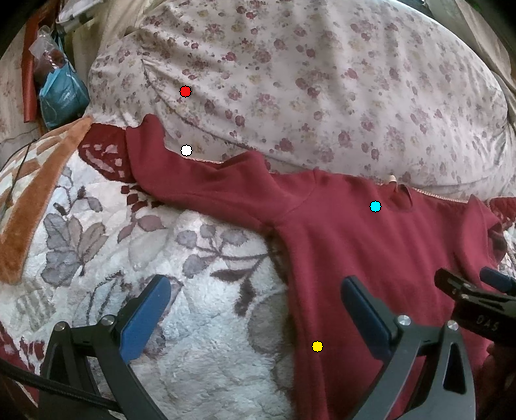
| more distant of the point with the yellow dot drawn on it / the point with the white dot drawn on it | The point with the white dot drawn on it |
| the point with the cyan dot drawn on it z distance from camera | 24 cm |
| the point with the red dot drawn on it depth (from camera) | 35 cm |
